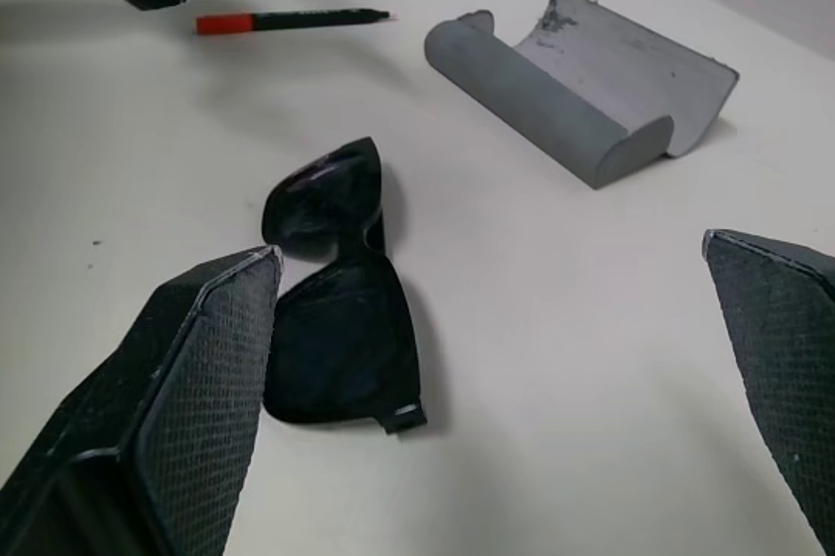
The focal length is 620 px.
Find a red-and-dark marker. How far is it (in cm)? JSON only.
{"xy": [287, 17], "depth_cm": 40.9}
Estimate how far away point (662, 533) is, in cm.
17.5
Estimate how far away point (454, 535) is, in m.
0.169
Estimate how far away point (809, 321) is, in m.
0.074
